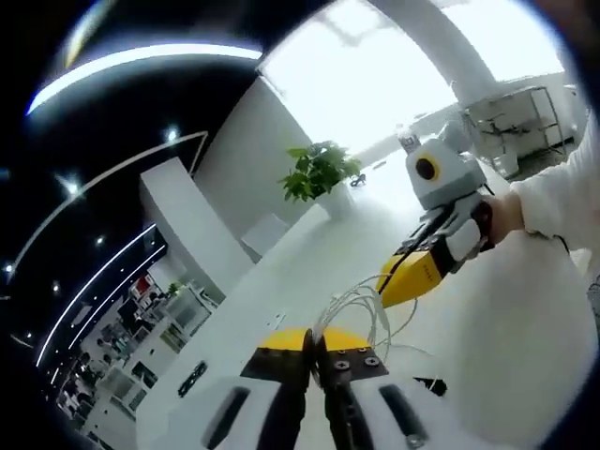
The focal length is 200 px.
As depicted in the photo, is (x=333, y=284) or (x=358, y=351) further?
(x=333, y=284)

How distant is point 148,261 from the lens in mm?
3703

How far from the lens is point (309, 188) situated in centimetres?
78.4

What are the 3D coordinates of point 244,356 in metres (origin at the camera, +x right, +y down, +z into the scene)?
(-0.152, 0.280, 0.381)

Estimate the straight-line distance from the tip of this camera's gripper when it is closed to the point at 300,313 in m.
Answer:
0.313

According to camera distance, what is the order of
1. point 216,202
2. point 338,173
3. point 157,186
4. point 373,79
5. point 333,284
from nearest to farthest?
point 333,284 → point 338,173 → point 373,79 → point 157,186 → point 216,202

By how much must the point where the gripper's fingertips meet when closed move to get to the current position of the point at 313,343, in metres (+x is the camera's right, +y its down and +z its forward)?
(0.005, 0.012, -0.021)

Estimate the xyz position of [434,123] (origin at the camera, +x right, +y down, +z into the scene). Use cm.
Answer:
(124.4, -112.9, 143.5)

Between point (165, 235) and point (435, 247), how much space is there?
309.4cm

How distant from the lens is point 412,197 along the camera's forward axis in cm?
54.0

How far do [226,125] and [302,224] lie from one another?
2249mm

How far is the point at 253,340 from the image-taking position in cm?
42.2

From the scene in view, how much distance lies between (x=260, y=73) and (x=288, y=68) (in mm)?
411

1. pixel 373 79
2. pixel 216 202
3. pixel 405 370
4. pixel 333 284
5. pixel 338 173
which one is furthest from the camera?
pixel 216 202

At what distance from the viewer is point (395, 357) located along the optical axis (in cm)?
19.3

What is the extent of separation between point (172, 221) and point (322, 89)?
243.7cm

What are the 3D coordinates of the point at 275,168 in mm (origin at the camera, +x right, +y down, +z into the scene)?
(-453, -895, 2456)

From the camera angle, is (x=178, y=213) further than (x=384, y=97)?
Yes

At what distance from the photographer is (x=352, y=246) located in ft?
1.761

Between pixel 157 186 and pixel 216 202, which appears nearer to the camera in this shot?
pixel 157 186

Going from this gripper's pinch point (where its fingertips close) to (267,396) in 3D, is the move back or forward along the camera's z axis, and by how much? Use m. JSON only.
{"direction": "back", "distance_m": 0.075}

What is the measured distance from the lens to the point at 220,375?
0.353 m

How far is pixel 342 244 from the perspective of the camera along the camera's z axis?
587mm

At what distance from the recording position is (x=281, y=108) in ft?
6.535

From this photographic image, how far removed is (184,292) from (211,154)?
2200 mm

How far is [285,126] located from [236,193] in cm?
135.6

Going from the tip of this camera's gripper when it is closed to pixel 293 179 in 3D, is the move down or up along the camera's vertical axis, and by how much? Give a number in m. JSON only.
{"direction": "up", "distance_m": 0.302}
